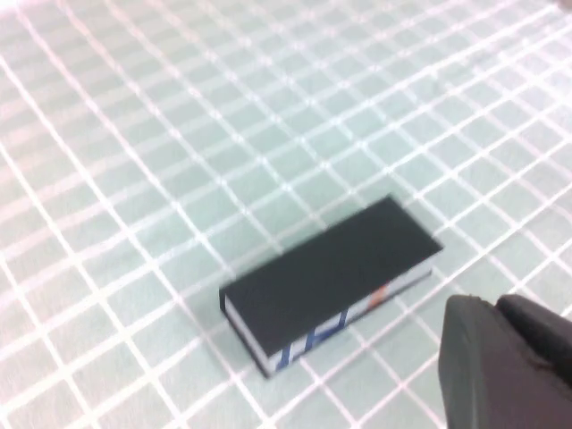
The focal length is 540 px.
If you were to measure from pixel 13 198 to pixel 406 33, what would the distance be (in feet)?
1.45

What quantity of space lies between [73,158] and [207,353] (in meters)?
0.22

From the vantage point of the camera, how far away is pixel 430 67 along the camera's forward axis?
582mm

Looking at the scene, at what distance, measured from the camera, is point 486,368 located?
0.08 meters

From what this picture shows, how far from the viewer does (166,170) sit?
481mm

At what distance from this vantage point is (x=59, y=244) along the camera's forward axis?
432 mm

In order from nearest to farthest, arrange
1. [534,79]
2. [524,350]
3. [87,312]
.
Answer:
[524,350] < [87,312] < [534,79]

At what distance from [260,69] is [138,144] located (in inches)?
6.15

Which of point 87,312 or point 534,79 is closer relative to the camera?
point 87,312

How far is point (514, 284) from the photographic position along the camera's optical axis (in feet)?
1.42

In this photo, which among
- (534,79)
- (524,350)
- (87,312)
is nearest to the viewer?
(524,350)

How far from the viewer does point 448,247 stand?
44.8 centimetres

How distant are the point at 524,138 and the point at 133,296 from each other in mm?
391

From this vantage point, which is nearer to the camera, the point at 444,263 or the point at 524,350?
the point at 524,350

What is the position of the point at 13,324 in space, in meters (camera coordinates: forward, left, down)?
(0.390, 0.193, 0.074)

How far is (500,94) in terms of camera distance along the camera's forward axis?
1.844ft

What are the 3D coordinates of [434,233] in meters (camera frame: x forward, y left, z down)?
(0.455, -0.128, 0.010)

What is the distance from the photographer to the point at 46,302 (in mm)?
402

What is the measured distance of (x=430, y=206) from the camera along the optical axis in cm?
47.3

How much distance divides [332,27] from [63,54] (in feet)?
0.96

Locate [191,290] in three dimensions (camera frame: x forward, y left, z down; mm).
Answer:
(419, 70, 53)

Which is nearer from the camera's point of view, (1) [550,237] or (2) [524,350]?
(2) [524,350]

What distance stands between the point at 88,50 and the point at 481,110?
40.9cm
